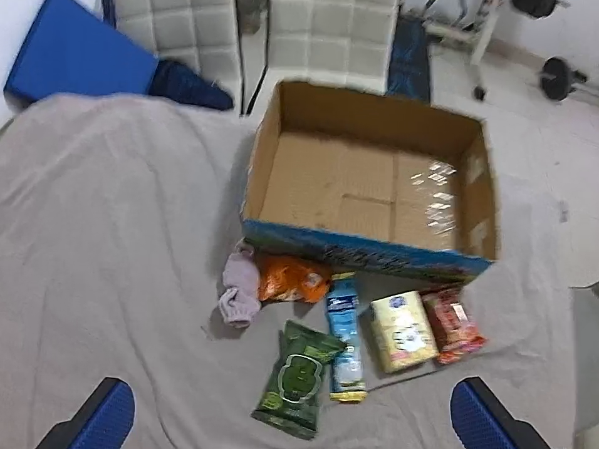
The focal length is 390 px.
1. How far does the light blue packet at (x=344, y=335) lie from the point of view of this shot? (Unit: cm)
45.6 centimetres
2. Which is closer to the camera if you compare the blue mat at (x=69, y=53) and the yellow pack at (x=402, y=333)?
the yellow pack
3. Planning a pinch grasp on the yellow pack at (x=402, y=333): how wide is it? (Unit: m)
0.072 metres
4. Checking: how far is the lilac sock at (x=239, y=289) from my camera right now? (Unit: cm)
45.4 centimetres
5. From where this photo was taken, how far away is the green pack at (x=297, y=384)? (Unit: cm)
42.9 centimetres
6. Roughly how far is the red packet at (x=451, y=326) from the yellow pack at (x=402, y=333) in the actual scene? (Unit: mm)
72 millimetres
